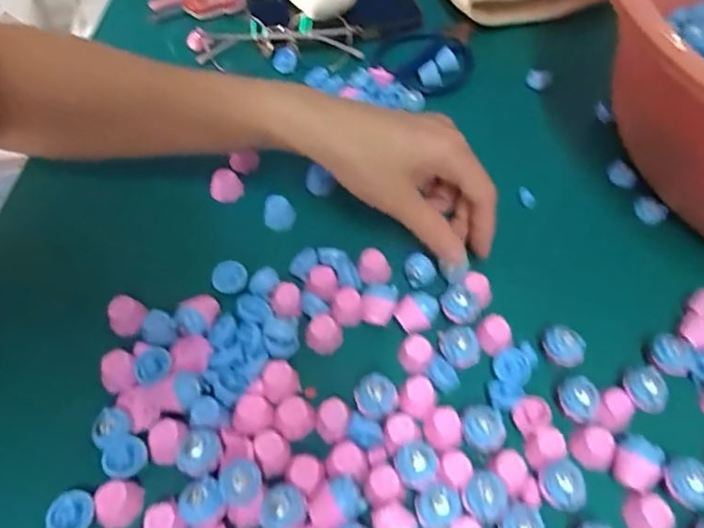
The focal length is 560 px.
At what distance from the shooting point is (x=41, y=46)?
325 millimetres

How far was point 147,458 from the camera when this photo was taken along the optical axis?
0.286 m

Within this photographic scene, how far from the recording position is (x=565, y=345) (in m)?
0.293

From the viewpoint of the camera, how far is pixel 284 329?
0.316 metres

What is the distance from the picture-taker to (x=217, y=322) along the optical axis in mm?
319

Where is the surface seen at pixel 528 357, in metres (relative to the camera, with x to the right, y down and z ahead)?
(0.098, 0.051, 0.305)

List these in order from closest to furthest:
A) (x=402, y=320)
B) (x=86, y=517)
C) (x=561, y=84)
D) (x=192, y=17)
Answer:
(x=86, y=517) → (x=402, y=320) → (x=561, y=84) → (x=192, y=17)

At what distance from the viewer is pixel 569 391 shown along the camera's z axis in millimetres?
282

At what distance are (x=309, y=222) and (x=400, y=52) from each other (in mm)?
187

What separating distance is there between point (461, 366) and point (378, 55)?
282mm

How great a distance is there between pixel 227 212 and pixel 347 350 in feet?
0.433

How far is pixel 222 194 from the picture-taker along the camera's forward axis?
382 mm

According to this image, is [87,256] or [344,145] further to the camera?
[87,256]

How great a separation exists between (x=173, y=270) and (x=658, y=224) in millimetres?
324

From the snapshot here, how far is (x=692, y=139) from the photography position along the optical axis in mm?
278

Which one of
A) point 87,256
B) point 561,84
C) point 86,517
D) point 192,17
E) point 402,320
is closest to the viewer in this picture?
point 86,517

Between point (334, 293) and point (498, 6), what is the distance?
312mm

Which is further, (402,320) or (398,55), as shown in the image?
(398,55)

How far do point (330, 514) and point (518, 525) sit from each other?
84 mm

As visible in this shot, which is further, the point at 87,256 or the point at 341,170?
the point at 87,256

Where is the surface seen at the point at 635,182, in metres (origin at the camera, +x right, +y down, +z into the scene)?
(0.199, -0.057, 0.376)

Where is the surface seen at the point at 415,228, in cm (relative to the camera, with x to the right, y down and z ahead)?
(3.7, -2.1, 32.0)

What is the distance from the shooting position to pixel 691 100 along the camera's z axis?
249 millimetres
